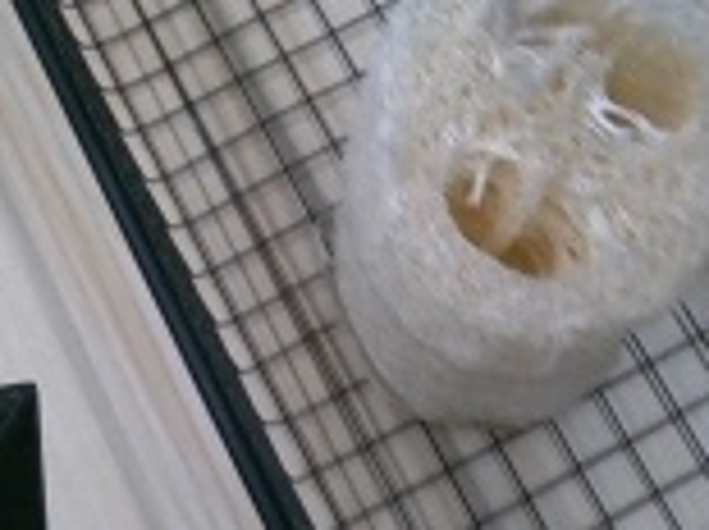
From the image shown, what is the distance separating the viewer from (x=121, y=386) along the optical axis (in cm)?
22.5

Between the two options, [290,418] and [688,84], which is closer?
[688,84]

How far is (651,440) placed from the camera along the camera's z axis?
21.7cm

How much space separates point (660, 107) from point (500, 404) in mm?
63

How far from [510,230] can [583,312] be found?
0.053 feet

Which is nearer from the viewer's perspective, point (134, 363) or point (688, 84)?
point (688, 84)

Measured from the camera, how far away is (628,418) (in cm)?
21.9

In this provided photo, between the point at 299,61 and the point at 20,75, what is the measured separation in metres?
0.07

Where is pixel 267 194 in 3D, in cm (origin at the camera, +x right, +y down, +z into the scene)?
(-2.1, -1.6, 23.7)

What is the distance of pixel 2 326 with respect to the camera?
0.754 feet

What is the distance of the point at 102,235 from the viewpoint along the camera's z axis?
23.6cm

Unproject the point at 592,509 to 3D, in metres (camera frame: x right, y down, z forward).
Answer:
(0.052, 0.053, 0.213)

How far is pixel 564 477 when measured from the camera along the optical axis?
21.5cm

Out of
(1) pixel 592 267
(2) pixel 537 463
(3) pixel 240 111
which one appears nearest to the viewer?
(1) pixel 592 267

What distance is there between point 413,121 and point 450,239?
0.02 m

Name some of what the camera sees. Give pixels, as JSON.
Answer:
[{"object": "wire basket", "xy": [116, 198]}]

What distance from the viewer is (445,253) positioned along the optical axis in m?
0.15

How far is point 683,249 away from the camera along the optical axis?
15.1cm
